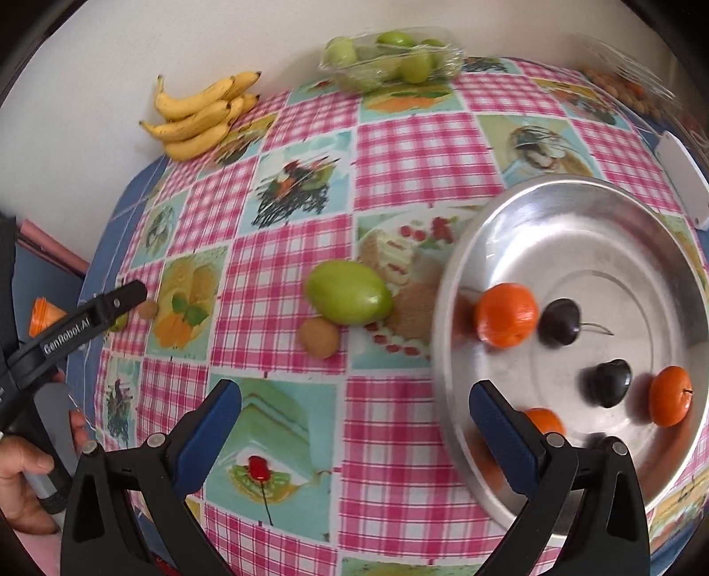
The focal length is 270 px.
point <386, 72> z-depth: 0.241 meters
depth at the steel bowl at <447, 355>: 0.127 meters
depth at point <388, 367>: 0.166 meters
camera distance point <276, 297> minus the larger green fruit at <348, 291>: 0.055 meters
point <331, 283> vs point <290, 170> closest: point <331, 283>
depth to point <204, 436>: 0.072 meters
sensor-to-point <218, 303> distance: 0.229 meters
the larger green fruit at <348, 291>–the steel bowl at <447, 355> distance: 0.065 meters
